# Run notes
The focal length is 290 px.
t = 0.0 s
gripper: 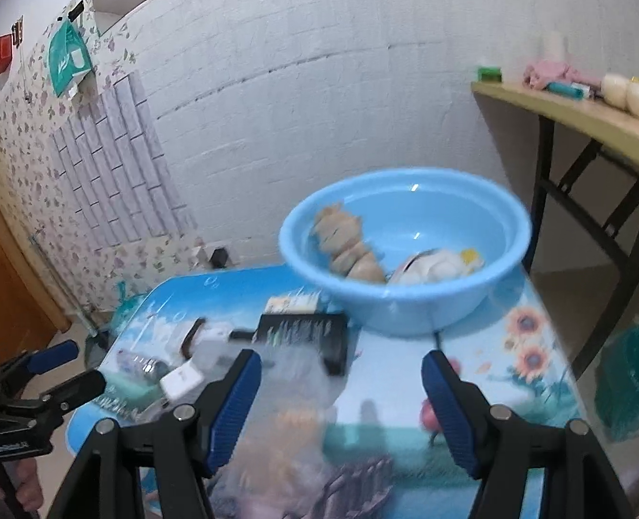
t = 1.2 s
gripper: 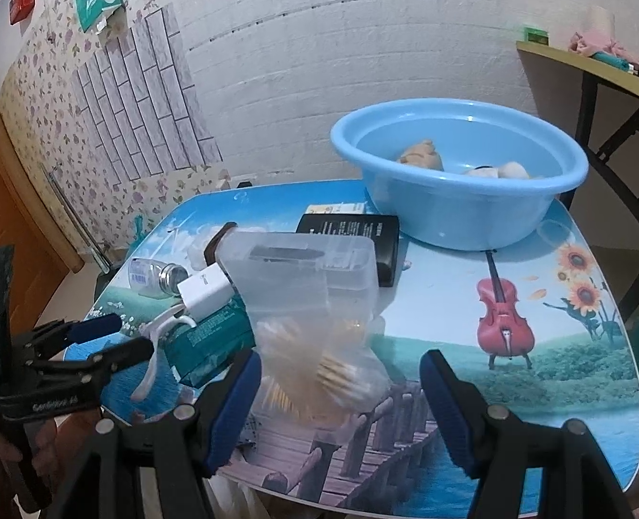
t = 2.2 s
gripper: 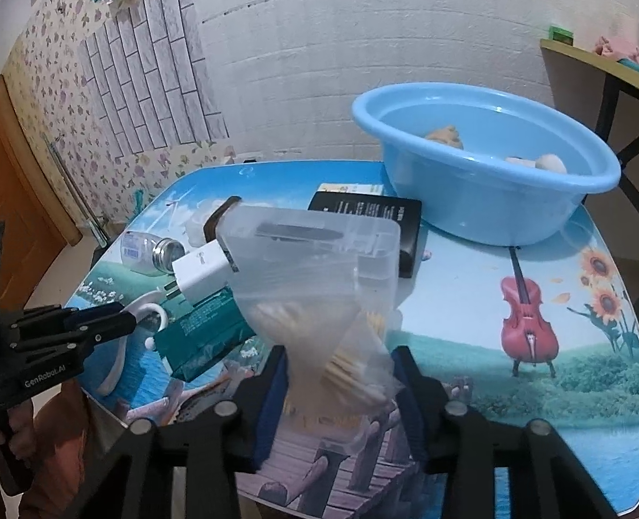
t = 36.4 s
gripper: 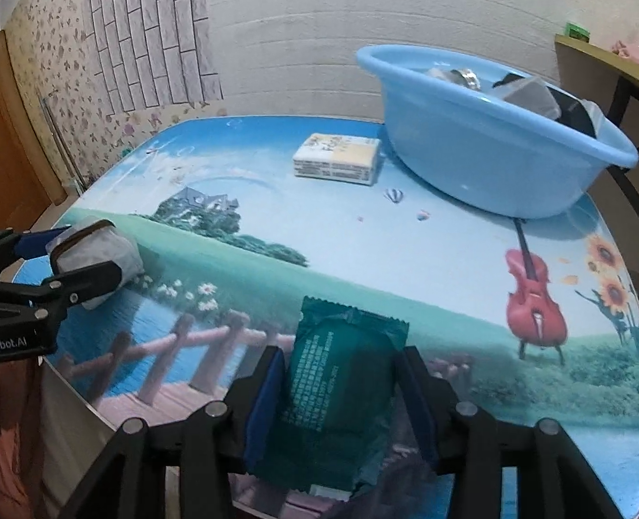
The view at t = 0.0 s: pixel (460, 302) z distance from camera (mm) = 224
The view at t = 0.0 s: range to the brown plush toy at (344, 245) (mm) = 286
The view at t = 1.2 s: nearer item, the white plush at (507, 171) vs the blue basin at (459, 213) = white plush
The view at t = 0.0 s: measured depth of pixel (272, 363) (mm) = 209
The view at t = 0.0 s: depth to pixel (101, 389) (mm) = 144
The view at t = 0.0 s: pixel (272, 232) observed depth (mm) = 919
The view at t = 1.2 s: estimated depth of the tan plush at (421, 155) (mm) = 308
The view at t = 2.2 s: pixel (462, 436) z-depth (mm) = 59
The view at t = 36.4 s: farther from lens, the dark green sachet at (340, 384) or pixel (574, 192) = pixel (574, 192)
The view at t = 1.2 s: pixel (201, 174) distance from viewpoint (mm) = 968
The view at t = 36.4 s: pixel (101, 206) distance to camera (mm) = 246
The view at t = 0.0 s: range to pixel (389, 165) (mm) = 741
